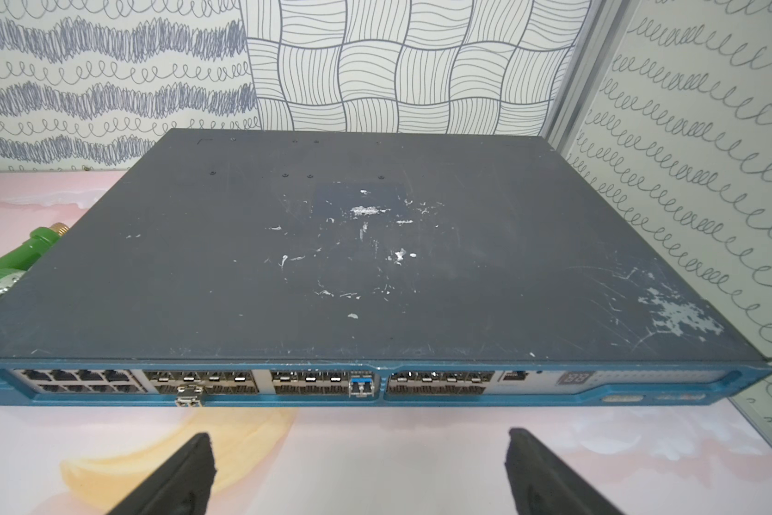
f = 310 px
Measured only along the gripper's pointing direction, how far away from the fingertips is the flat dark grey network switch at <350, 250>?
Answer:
0.148 m
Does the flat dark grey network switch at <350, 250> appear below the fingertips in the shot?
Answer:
no
